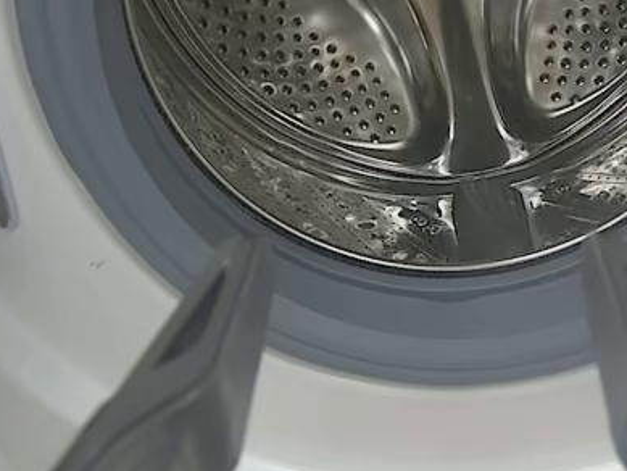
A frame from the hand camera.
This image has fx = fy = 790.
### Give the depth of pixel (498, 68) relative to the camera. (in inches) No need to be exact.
around 28 in

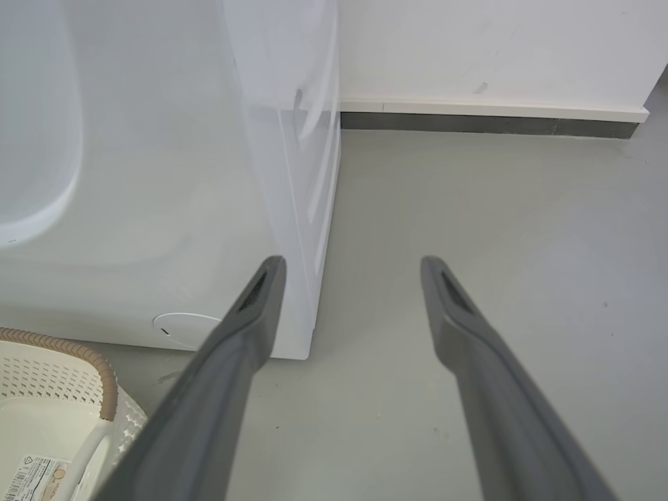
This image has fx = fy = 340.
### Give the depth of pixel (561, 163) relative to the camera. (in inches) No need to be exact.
around 28 in

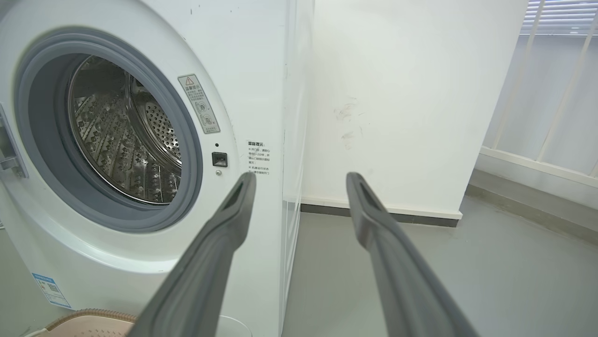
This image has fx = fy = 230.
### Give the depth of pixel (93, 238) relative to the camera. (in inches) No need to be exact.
around 18 in

